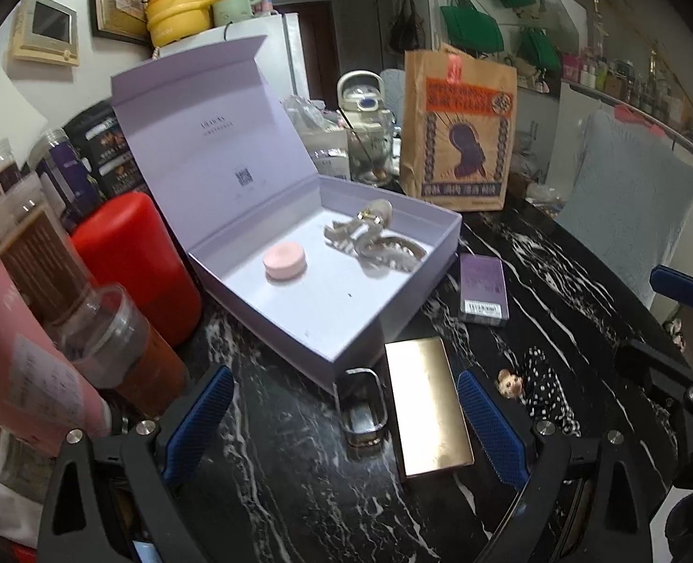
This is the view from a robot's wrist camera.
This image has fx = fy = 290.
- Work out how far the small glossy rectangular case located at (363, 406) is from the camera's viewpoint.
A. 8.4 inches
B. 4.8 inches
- A. 8.4 inches
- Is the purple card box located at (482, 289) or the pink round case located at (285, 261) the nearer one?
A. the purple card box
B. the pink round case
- A. the purple card box
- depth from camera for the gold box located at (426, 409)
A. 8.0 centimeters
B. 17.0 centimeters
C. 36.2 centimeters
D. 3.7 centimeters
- B. 17.0 centimeters
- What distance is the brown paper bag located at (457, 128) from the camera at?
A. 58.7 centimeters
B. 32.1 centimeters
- B. 32.1 centimeters
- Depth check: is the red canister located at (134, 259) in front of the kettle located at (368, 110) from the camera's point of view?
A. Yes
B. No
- A. Yes
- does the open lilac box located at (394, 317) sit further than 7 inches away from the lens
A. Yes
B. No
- A. Yes
